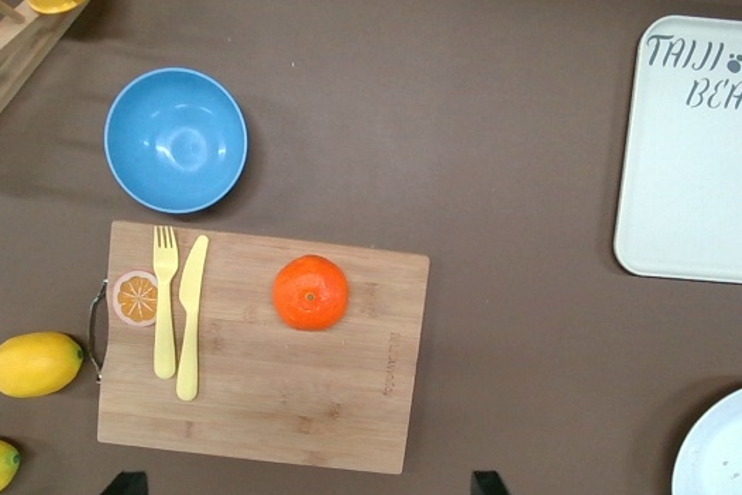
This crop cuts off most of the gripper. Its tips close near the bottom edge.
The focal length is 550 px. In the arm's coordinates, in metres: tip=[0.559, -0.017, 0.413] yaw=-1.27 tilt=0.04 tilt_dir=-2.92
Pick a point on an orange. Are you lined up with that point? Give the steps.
Orange: pixel (311, 285)
Spot straight below the gripper: (336, 294)
Error right in the image ≈ -0.024 m
Error up in the image ≈ 0.010 m
Image right, in the arm's axes = (cos(yaw), sin(yaw)) = (cos(-1.27), sin(-1.27)) = (0.296, -0.955)
Image up, in the arm's axes = (-sin(yaw), cos(yaw)) = (0.955, 0.296)
Move = error right · image right + error up · image up = -0.024 · (0.296, -0.955) + 0.010 · (0.955, 0.296) = (0.002, 0.026) m
Target = tip + move = (0.559, -0.017) + (0.002, 0.026) = (0.561, 0.009) m
Length of the move = √(0.002² + 0.026²) = 0.026 m
Lined up (within 0.02 m)? 0.026 ≥ 0.02, so no
